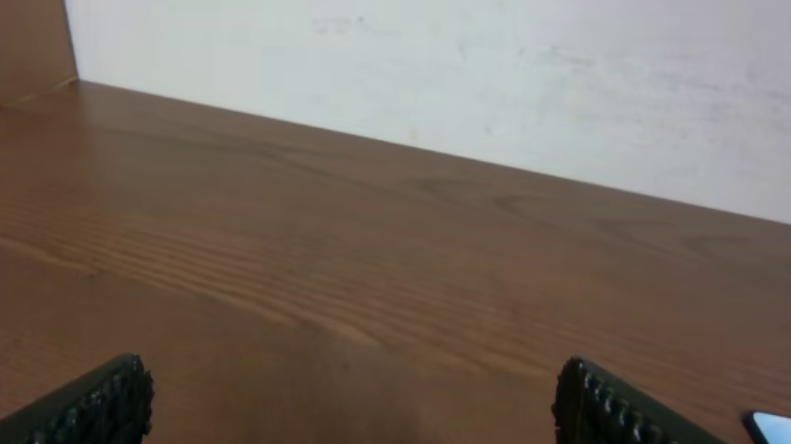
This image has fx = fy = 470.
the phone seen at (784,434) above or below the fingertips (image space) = below
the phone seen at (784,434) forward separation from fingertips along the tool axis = 13.1 cm
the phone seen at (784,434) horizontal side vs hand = right
